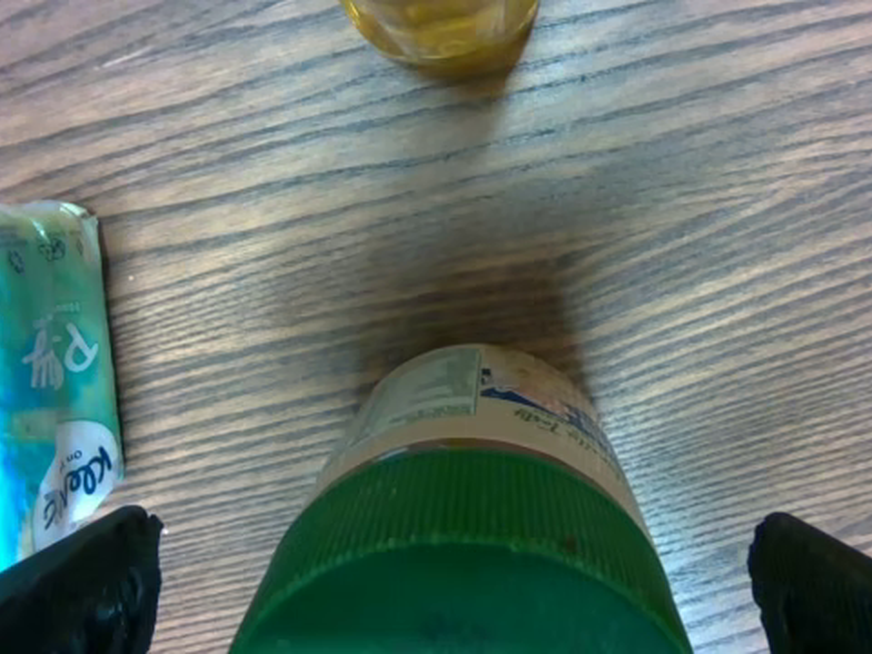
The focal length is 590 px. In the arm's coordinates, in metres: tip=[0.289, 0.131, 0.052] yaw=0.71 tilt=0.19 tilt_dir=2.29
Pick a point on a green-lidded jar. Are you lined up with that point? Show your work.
Green-lidded jar: pixel (465, 545)
Where the gripper would land: (471, 403)
Error right in the image ~ 0.000 m
Error up in the image ~ 0.016 m, ignoring height (the point only appears below the landing spot because of the viewpoint)
Image right, in the arm's axes = (cos(yaw), sin(yaw)) = (cos(0.71), sin(0.71)) = (0.758, 0.652)
Image up, in the arm's axes = (-sin(yaw), cos(yaw)) = (-0.652, 0.758)
Move = error right * image right + error up * image up = 0.000 * (0.758, 0.652) + 0.016 * (-0.652, 0.758) = (-0.010, 0.012) m
Target = tip + move = (0.289, 0.131) + (-0.010, 0.012) = (0.279, 0.143) m
Distance to move = sqrt((-0.010)**2 + 0.012**2) = 0.016 m
Lined up (within 0.02 m)? 0.016 < 0.02, so yes
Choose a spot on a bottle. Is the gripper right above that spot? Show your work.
Bottle: pixel (458, 37)
Where the gripper would land: (471, 403)
Error right in the image ~ -0.003 m
Error up in the image ~ 0.084 m
Image right, in the arm's axes = (cos(yaw), sin(yaw)) = (cos(0.71), sin(0.71)) = (0.758, 0.652)
Image up, in the arm's axes = (-sin(yaw), cos(yaw)) = (-0.652, 0.758)
Move = error right * image right + error up * image up = -0.003 * (0.758, 0.652) + 0.084 * (-0.652, 0.758) = (-0.057, 0.062) m
Target = tip + move = (0.289, 0.131) + (-0.057, 0.062) = (0.232, 0.193) m
Distance to move = sqrt((-0.057)**2 + 0.062**2) = 0.084 m
Lined up (within 0.02 m)? 0.084 >= 0.02, so no
